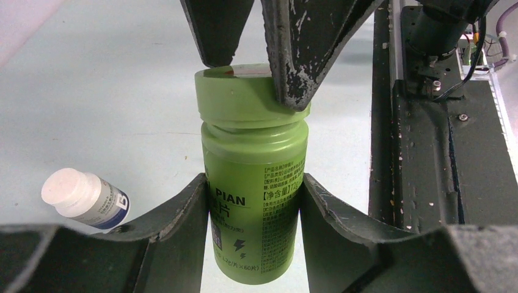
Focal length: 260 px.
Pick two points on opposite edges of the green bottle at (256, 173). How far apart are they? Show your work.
Real size ~ 4.3 cm
Edge pixels: (207, 179), (303, 168)
Apparent size = sqrt((303 - 207)**2 + (179 - 168)**2) = 97 px
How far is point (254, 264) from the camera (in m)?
0.13
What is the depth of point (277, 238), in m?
0.13
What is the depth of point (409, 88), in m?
0.36
